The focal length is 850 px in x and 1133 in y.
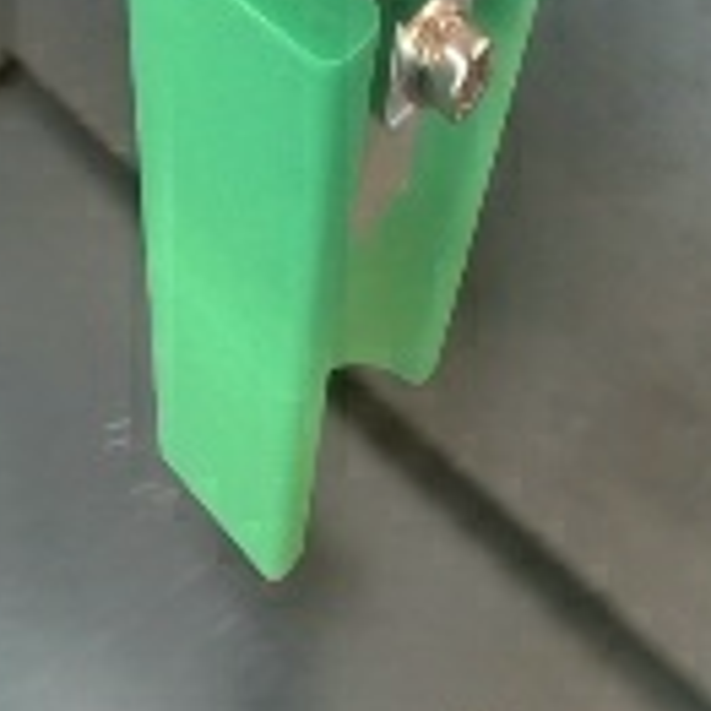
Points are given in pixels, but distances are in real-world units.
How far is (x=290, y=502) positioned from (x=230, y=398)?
2.1 cm

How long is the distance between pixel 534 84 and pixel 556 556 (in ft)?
0.308

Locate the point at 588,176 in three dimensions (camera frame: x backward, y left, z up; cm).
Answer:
(-22.3, -5.8, 3.4)

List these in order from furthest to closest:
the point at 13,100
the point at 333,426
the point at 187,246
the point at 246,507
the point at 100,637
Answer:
the point at 13,100, the point at 333,426, the point at 100,637, the point at 246,507, the point at 187,246

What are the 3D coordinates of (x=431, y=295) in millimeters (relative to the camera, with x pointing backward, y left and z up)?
(-194, -16, 10)

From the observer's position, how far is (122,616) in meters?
0.219

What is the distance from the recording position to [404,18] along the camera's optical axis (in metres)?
0.122

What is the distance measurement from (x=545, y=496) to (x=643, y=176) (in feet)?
0.214

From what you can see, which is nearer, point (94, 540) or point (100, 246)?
point (94, 540)

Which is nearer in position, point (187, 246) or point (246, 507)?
point (187, 246)

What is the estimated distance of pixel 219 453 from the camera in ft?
0.575

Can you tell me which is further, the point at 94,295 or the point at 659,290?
the point at 94,295

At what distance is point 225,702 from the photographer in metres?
0.214

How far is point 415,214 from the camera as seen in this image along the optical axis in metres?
0.179

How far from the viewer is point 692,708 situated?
0.229 metres

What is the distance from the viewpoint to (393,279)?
0.630 feet

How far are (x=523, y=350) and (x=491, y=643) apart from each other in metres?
0.058

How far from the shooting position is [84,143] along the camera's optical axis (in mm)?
285

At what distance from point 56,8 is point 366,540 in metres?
0.170

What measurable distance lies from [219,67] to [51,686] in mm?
142

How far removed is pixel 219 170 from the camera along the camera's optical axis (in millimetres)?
131

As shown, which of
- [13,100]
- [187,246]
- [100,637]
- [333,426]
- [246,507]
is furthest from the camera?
[13,100]

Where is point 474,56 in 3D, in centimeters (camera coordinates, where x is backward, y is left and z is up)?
(-12.0, -1.6, 3.1)
